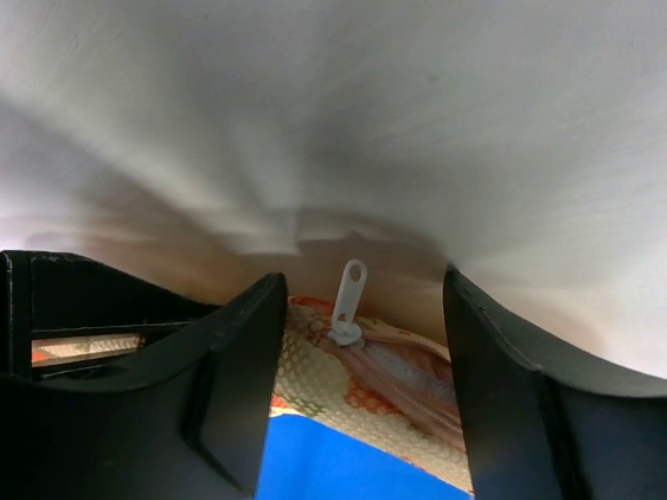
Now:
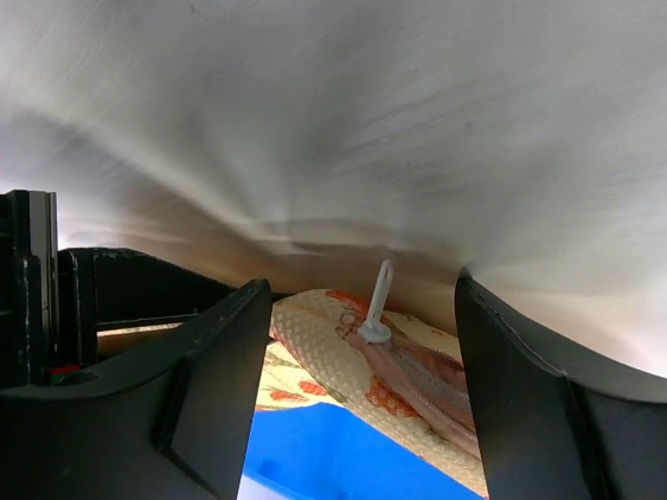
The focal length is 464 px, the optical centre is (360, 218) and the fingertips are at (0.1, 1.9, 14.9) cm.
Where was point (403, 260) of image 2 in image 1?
[389, 258]
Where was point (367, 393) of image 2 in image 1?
[346, 396]
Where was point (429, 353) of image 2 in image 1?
[412, 346]
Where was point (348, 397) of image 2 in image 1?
[324, 405]
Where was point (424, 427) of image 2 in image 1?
[406, 422]
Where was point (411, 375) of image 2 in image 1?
[390, 370]
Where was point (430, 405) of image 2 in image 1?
[411, 399]
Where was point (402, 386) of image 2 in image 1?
[380, 384]
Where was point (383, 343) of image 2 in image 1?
[355, 343]
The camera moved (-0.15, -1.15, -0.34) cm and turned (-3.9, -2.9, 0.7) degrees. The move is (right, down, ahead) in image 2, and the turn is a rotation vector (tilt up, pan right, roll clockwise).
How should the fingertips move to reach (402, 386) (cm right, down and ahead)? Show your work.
Same point in image 1: (380, 384)
Lens distortion: small
Without the rotation = (380, 384) rotated by (3.9, 2.9, -0.7) degrees = (405, 349)
Shift in y = 349 − 386 = -37 px
Pixels from centre = 349 − 218 = 131 px
Depth = (focal length × move down − pixels from centre × move ahead) ÷ shift = (464 × (-1.15) − 131 × (-0.34)) ÷ (-37) = (-533.6 − (-44.54)) ÷ (-37) = -489.06 ÷ (-37) = 13.2 cm
Right of the camera = (x − centre x) × depth ÷ focal length = (402 − 360) × 13.2 ÷ 464 = 1.2 cm
Down from the camera = (y − centre y) × depth ÷ focal length = (386 − 218) × 13.2 ÷ 464 = 4.8 cm
From the fingertips = (right, down, depth) − fingertips = (1.2, 4.8, 13.2) − (0.1, 1.9, 14.9) = (1.1, 2.9, -1.7) cm
Would the fingertips close on that exact spot? maybe
